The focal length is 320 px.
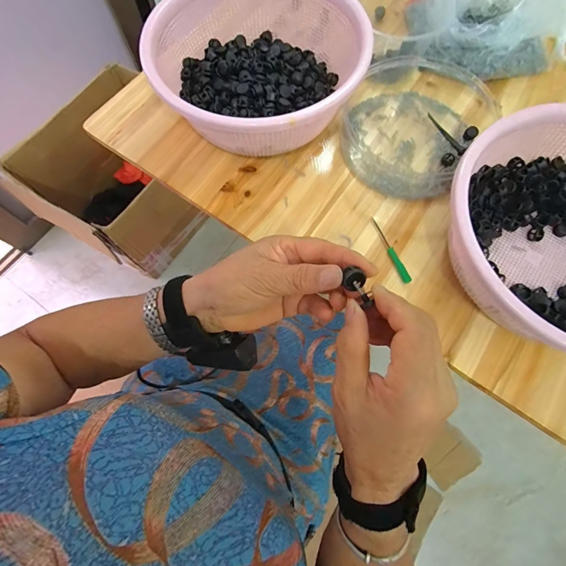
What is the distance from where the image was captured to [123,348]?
300mm

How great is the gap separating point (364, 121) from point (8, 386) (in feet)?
1.673

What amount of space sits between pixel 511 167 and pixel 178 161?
17.46 inches

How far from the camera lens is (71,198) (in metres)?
1.182

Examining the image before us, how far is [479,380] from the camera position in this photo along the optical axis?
36.5 centimetres

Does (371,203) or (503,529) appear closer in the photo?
(371,203)

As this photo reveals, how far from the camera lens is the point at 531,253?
407 mm

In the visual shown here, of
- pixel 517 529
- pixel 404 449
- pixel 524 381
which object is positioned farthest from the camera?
pixel 517 529

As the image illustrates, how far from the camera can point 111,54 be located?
1183 mm

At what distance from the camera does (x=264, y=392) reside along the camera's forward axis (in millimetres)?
567

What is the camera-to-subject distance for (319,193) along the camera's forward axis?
445 millimetres

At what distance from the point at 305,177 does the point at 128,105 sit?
0.304 m

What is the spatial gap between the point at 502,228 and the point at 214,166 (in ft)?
1.287

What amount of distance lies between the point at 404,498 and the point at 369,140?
43.3cm

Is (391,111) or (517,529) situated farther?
(517,529)

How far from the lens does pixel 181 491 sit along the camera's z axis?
216 millimetres

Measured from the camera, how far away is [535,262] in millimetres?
403

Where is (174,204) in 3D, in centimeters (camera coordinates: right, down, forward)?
(-34.1, -24.7, 101.7)

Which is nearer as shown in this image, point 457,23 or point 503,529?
point 457,23

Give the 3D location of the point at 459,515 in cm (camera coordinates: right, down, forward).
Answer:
(54.9, 72.4, 101.0)

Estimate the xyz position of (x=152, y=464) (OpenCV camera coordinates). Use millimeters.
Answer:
(-87, 121, 217)

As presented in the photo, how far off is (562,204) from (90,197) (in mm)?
1387

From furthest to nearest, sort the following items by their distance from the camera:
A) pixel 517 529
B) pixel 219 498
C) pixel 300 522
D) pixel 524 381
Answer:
pixel 517 529 > pixel 300 522 > pixel 524 381 > pixel 219 498
